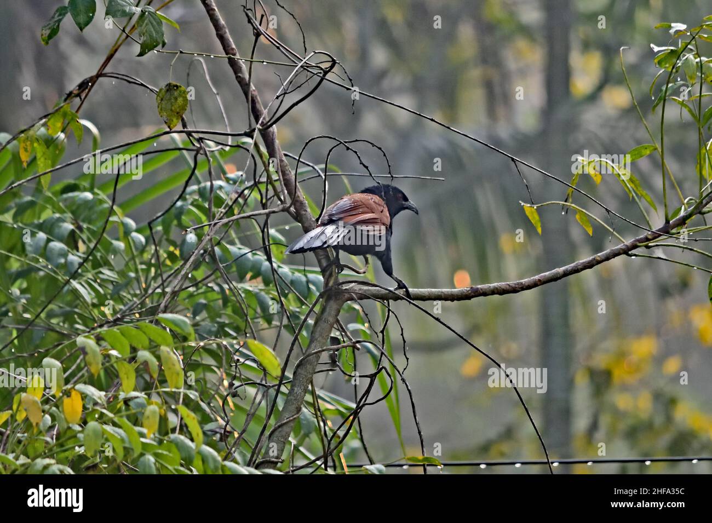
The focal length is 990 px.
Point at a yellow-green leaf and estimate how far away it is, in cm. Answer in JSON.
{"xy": [171, 103], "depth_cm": 218.9}
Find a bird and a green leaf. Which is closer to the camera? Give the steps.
Bird: pixel (360, 228), depth ≈ 258.3 cm
Green leaf: pixel (42, 162), depth ≈ 232.5 cm
Compare the depths: 232.5 < 258.3
Answer: green leaf
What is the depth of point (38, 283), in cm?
310.9
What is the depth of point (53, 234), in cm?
279.0
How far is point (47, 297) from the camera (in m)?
3.080
